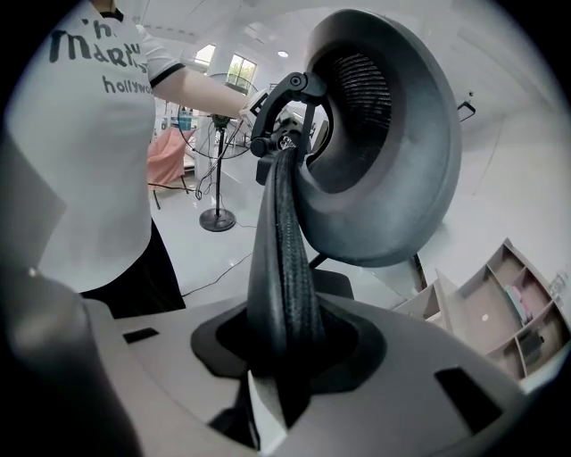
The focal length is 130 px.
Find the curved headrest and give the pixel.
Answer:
[384,143]

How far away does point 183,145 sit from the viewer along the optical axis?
3.923 feet

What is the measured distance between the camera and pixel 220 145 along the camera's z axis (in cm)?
99.4

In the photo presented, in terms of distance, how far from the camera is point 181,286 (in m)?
0.832

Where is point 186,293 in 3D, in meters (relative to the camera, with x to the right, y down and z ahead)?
(-0.758, 0.500, 0.821)

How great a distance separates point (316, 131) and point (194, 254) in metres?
3.099

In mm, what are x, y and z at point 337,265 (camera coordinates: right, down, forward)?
(488, 375, 1243)

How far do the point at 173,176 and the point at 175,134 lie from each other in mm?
580

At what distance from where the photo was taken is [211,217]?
138.9 centimetres

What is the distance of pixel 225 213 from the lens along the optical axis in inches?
58.66

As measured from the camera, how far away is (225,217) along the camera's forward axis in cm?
145.1

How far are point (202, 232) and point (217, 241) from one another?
194 mm

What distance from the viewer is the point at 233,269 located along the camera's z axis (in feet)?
3.622

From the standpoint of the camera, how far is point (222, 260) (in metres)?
1.125

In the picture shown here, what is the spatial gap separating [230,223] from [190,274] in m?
0.669
